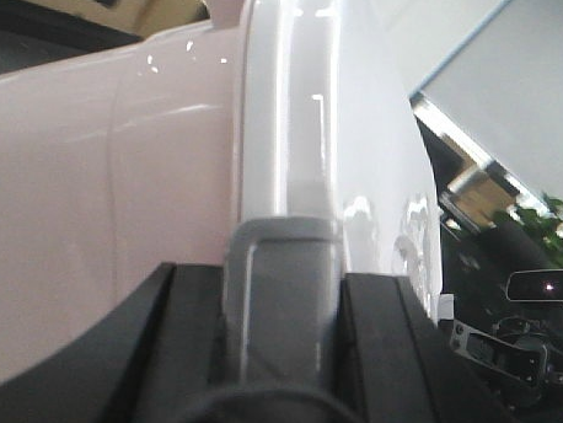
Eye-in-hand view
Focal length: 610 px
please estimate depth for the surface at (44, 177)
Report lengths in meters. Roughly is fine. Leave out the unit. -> 0.14
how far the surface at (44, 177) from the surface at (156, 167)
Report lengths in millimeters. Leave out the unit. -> 32
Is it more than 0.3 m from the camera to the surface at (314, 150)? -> Nope
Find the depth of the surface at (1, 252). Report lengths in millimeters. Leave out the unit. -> 145
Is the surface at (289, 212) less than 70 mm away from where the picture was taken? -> Nope
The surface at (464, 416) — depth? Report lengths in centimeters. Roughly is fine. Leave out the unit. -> 8
